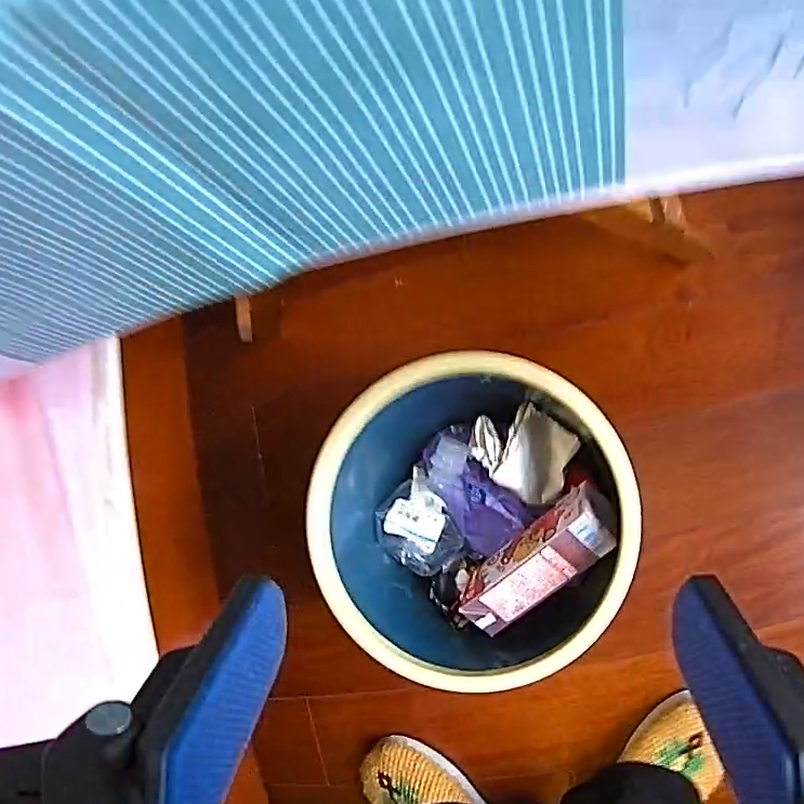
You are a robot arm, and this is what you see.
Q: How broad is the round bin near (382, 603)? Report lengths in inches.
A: 9.5 in
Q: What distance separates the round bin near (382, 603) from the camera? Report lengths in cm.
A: 51.3 cm
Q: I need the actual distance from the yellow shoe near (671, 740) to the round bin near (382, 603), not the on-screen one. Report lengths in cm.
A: 33.1 cm
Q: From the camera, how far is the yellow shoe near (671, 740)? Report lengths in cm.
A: 58.6 cm
